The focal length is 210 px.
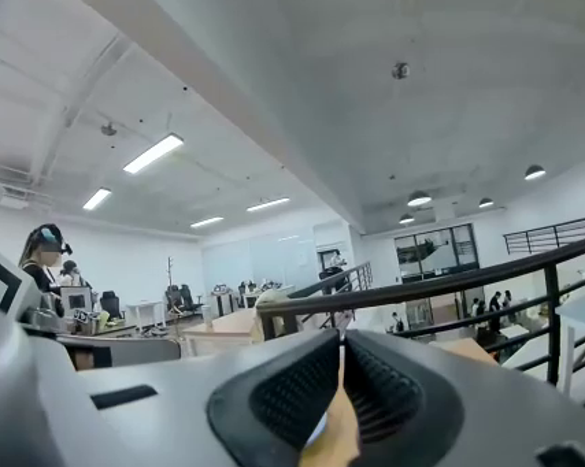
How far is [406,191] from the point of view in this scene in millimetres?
5216

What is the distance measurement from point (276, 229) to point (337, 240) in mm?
1725

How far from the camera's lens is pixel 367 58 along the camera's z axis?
189.2 centimetres

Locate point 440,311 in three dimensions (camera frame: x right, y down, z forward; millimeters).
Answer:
(4711, 2666, 5365)

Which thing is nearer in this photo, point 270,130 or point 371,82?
point 270,130

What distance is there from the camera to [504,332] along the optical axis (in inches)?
113.24

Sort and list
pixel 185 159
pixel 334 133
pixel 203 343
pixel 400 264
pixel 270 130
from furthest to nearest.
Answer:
1. pixel 400 264
2. pixel 185 159
3. pixel 334 133
4. pixel 203 343
5. pixel 270 130

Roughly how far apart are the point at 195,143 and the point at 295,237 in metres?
3.202

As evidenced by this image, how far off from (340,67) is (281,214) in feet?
13.483

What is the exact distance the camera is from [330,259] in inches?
202.01

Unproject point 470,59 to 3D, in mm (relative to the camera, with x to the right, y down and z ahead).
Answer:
(2165, -2346, 1513)

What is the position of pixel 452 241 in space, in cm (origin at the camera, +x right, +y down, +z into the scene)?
(525.9, 30.9, 548.4)

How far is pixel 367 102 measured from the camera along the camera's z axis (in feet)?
8.491

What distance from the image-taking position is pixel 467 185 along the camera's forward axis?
463.2cm

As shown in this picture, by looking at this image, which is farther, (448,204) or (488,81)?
(448,204)

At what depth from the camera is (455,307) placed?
16.988ft

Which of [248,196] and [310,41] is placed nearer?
[310,41]

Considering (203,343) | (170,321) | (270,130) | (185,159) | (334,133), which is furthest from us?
(170,321)

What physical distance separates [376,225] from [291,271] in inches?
127.50

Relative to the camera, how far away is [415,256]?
597.5 centimetres

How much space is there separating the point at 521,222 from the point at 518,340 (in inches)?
258.51

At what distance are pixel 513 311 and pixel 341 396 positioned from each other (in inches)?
34.01

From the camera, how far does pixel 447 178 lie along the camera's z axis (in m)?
4.469
